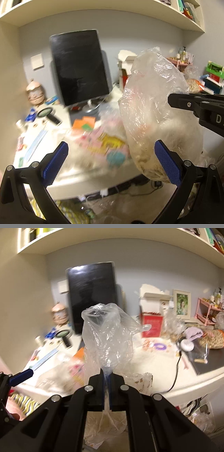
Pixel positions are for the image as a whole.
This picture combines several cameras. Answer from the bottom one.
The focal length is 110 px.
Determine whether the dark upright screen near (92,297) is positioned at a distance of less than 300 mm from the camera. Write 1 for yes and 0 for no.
0
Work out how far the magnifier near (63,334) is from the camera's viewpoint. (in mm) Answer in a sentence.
Along the camera's viewing axis, the magnifier near (63,334) is 582 mm out.
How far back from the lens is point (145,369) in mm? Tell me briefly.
Point (145,369) is at a depth of 372 mm.
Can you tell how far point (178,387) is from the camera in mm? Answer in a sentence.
From where the picture was taken, point (178,387) is about 289 mm away.
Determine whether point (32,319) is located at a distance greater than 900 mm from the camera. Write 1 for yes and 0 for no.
0
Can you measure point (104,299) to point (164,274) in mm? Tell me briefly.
Point (104,299) and point (164,274) are 525 mm apart.
